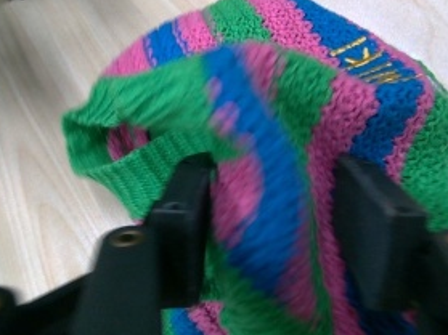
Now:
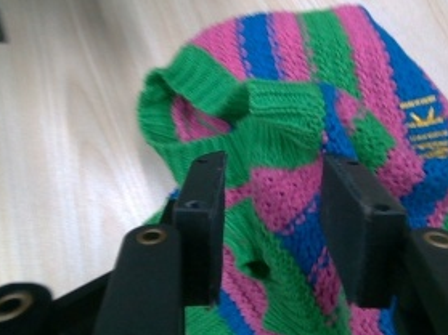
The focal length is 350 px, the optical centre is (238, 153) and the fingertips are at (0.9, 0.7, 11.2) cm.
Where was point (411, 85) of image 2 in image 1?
[336, 32]
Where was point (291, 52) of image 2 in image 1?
[201, 43]
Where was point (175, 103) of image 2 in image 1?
[109, 140]
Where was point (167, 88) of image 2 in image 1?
[90, 127]
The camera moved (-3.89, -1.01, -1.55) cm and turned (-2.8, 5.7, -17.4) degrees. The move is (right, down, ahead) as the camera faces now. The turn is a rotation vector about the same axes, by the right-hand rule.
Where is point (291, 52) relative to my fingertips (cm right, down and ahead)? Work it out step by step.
In image 1: (201, 43)
Lens distortion: small
Corrected for the turn = (201, 43) rotated by (2.8, -5.7, 17.4) degrees = (203, 11)
Disparity in x = 203 − 291 = -88 px
Pixels from centre = 203 − 238 = -35 px
Depth = (focal length × move right − pixels from centre × move ahead) ÷ disparity = (350 × (-3.89) − (-35) × (-1.55)) ÷ (-88) = (-1361.5 − 54.25) ÷ (-88) = -1415.75 ÷ (-88) = 16.1 cm
Right of the camera = (x − centre x) × depth ÷ focal length = (291 − 238) × 16.1 ÷ 350 = 2.4 cm
Down from the camera = (y − centre y) × depth ÷ focal length = (52 − 153) × 16.1 ÷ 350 = -4.6 cm
From the fingertips = (right, down, depth) − fingertips = (2.4, -4.6, 16.1) − (0.9, 0.7, 11.2) = (1.5, -5.3, 4.9) cm
Would closing now pinch that exact spot? no
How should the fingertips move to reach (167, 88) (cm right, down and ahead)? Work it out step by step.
In image 1: (90, 127)
Lens distortion: small
Corrected for the turn = (90, 127) rotated by (2.8, -5.7, 17.4) degrees = (64, 57)
Disparity in x = 64 − 167 = -103 px
Pixels from centre = 64 − 238 = -174 px
Depth = (focal length × move right − pixels from centre × move ahead) ÷ disparity = (350 × (-3.89) − (-174) × (-1.55)) ÷ (-103) = (-1361.5 − 269.7) ÷ (-103) = -1631.2 ÷ (-103) = 15.8 cm
Right of the camera = (x − centre x) × depth ÷ focal length = (167 − 238) × 15.8 ÷ 350 = -3.2 cm
Down from the camera = (y − centre y) × depth ÷ focal length = (88 − 153) × 15.8 ÷ 350 = -2.9 cm
From the fingertips = (right, down, depth) − fingertips = (-3.2, -2.9, 15.8) − (0.9, 0.7, 11.2) = (-4.1, -3.6, 4.6) cm
Would closing now pinch that exact spot? no
